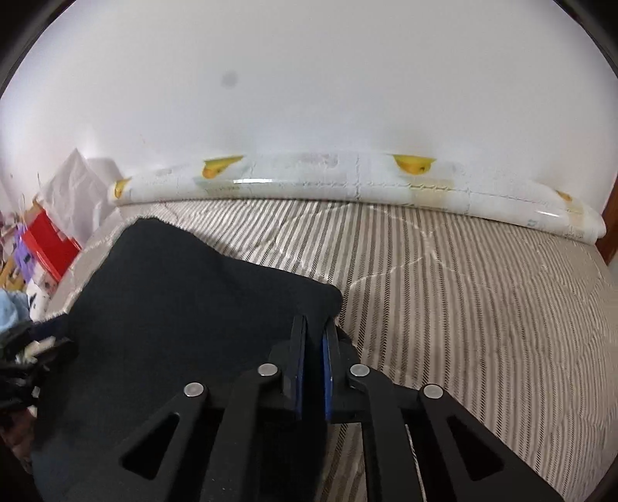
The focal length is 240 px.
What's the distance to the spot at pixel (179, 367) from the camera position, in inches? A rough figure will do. 4
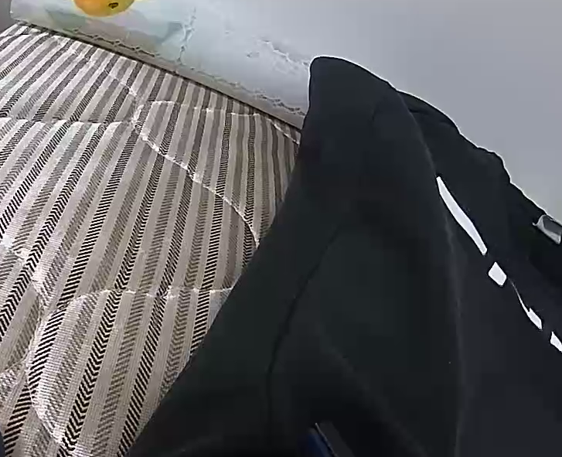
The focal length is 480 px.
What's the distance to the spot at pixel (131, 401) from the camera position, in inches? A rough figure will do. 5
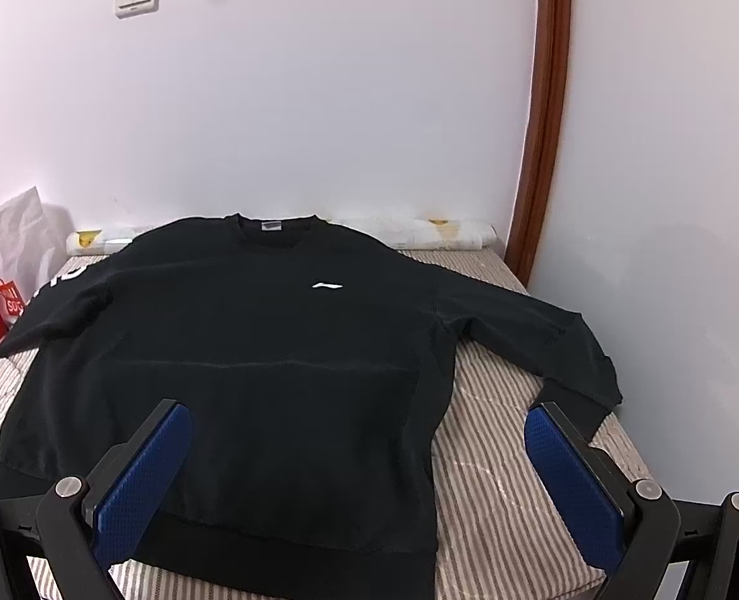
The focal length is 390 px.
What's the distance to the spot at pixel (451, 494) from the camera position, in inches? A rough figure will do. 14
